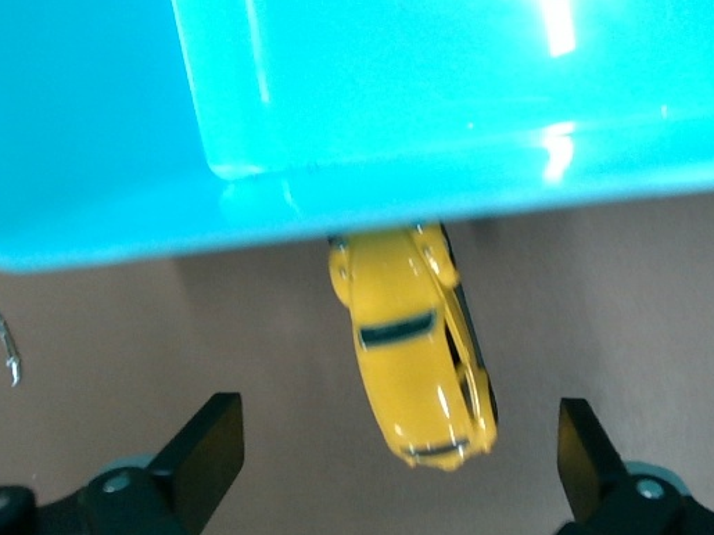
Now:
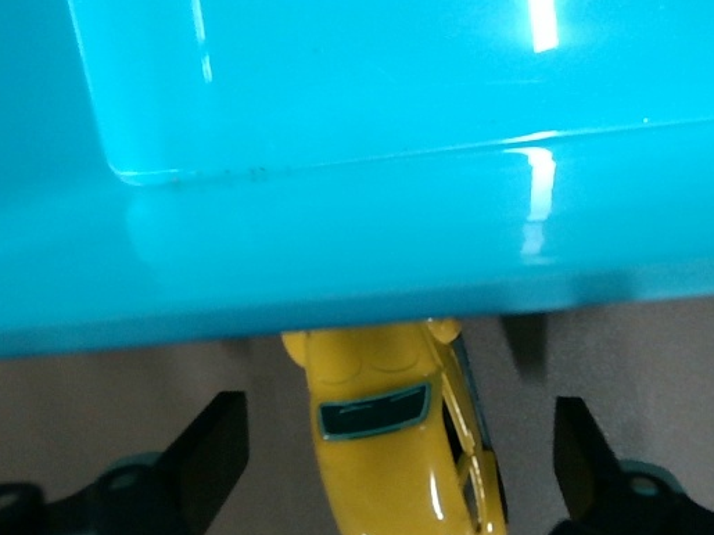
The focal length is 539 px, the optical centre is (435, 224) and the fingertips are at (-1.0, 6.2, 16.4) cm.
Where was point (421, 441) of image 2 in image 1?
[431, 352]
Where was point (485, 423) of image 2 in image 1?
[479, 348]
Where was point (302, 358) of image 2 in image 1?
[346, 297]
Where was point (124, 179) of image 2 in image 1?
[217, 174]
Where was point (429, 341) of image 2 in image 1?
[435, 282]
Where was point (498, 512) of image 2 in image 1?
[489, 412]
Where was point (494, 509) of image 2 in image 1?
[485, 409]
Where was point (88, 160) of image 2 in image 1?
[196, 161]
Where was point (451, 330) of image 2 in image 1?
[451, 276]
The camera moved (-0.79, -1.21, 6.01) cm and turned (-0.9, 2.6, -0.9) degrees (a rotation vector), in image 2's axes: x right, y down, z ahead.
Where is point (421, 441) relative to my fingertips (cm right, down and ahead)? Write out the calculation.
In image 1: (431, 352)
Lens distortion: small
With the camera's turn undone = (431, 352) rotated by (0.9, -2.6, 0.9) degrees = (405, 343)
Parallax in y = 343 − 441 = -98 px
Pixels from centre = 343 − 224 = 119 px
Depth = (focal length × move down − pixels from centre × move ahead) / parallax = (539 × (-1.21) − 119 × 6.01) / (-98) = (-652.19 − 715.19) / (-98) = -1367.38 / (-98) = 14.0 cm
Right of the camera = (x − centre x) × depth / focal length = (421 − 435) × 14.0 / 539 = -0.4 cm
Down from the camera = (y − centre y) × depth / focal length = (441 − 224) × 14.0 / 539 = 5.6 cm
Offset = (right, down, depth) − fingertips = (-0.4, 5.6, 14.0) − (-1.0, 6.2, 16.4) = (0.6, -0.6, -2.4) cm
Is that point where the fingertips would close? yes
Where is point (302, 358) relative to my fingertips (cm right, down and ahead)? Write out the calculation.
In image 1: (346, 297)
Lens distortion: small
With the camera's turn undone = (346, 297) rotated by (0.9, -2.6, 0.9) degrees = (320, 287)
Parallax in y = 287 − 358 = -71 px
Pixels from centre = 287 − 224 = 63 px
Depth = (focal length × move down − pixels from centre × move ahead) / parallax = (539 × (-1.21) − 63 × 6.01) / (-71) = (-652.19 − 378.63) / (-71) = -1030.82 / (-71) = 14.5 cm
Right of the camera = (x − centre x) × depth / focal length = (302 − 435) × 14.5 / 539 = -3.6 cm
Down from the camera = (y − centre y) × depth / focal length = (358 − 224) × 14.5 / 539 = 3.6 cm
Offset = (right, down, depth) − fingertips = (-3.6, 3.6, 14.5) − (-1.0, 6.2, 16.4) = (-2.6, -2.6, -1.9) cm
Is that point where the fingertips would close? no
